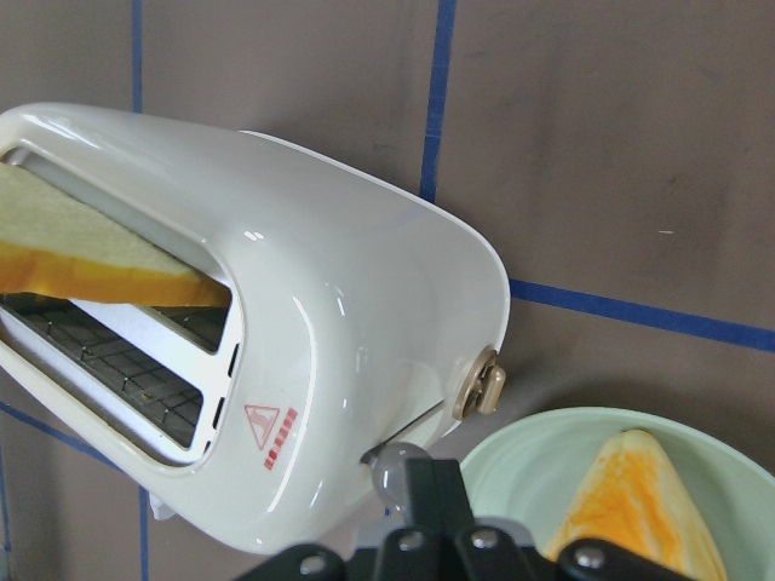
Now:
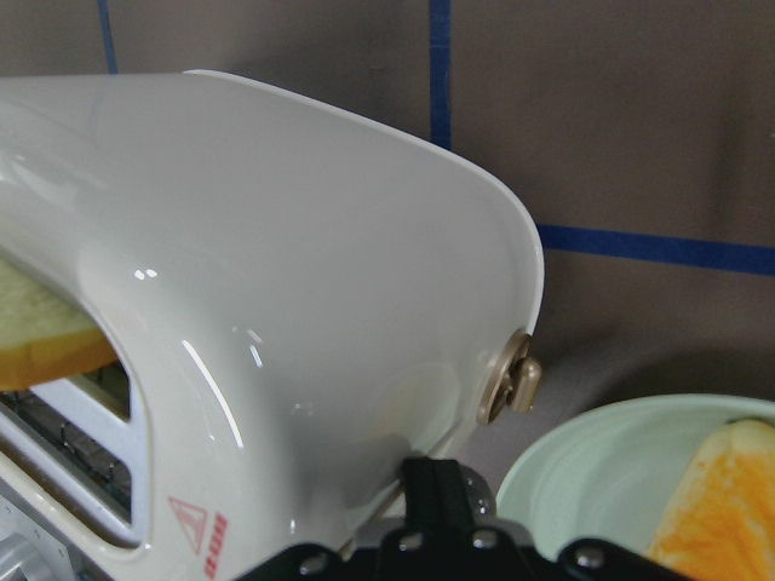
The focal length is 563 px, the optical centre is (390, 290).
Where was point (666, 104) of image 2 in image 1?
[592, 202]
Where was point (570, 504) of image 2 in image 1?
[503, 496]
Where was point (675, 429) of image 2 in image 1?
[584, 435]
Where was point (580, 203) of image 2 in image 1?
[528, 264]
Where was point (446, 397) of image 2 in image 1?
[435, 392]
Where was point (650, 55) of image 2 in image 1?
[584, 166]
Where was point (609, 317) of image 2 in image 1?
[542, 350]
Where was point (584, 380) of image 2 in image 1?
[520, 398]
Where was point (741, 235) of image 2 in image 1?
[637, 297]
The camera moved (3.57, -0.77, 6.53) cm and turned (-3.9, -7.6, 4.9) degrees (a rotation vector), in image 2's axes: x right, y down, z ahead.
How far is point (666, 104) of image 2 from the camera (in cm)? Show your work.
Same point in image 1: (592, 202)
Lens distortion: small
With the camera's turn undone = (592, 202) rotated by (3.9, 7.6, -4.9) degrees = (674, 134)
Disparity in y = 134 − 104 = 30 px
Pixels from centre = 134 − 290 = -156 px
Depth = (focal length × move down − pixels from centre × move ahead) ÷ disparity = (563 × (-0.77) − (-156) × 6.53) ÷ 30 = (-433.51 − (-1018.68)) ÷ 30 = 585.17 ÷ 30 = 19.5 cm
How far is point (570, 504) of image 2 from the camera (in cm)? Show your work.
Same point in image 1: (503, 496)
Lens distortion: small
With the camera's turn undone = (503, 496) rotated by (3.9, 7.6, -4.9) degrees = (596, 447)
Disparity in y = 447 − 504 = -57 px
Pixels from centre = 447 − 290 = 157 px
Depth = (focal length × move down − pixels from centre × move ahead) ÷ disparity = (563 × (-0.77) − 157 × 6.53) ÷ (-57) = (-433.51 − 1025.21) ÷ (-57) = -1458.72 ÷ (-57) = 25.6 cm
